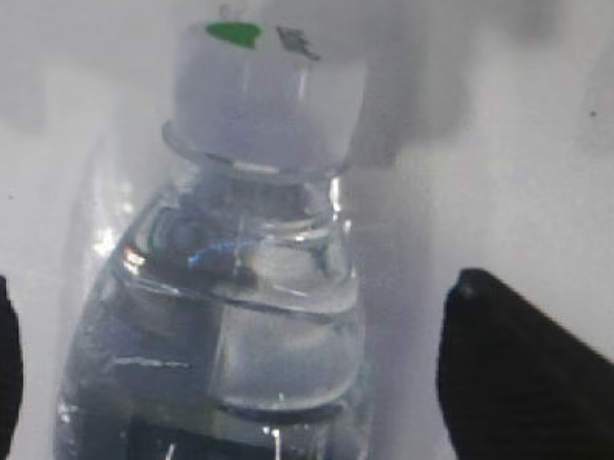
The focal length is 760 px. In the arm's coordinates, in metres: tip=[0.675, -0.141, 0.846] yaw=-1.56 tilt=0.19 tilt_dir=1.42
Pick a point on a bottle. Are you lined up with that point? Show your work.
Bottle: pixel (258, 330)
Where the gripper would land: (255, 190)
Offset right in the image ≈ 0.003 m
Offset up in the image ≈ -0.026 m
Image right, in the arm's axes = (cos(yaw), sin(yaw)) = (cos(-1.56), sin(-1.56)) = (0.011, -1.000)
Image up, in the arm's axes = (-sin(yaw), cos(yaw)) = (1.000, 0.011)
Move = offset right · image right + offset up · image up = 0.003 · (0.011, -1.000) + (-0.026) · (1.000, 0.011) = (-0.026, -0.003) m
Target = tip + move = (0.675, -0.141) + (-0.026, -0.003) = (0.649, -0.144) m
Distance to move = √((-0.026)² + (-0.003)²) = 0.026 m
Lined up (within 0.02 m)? 0.026 ≥ 0.02, so no
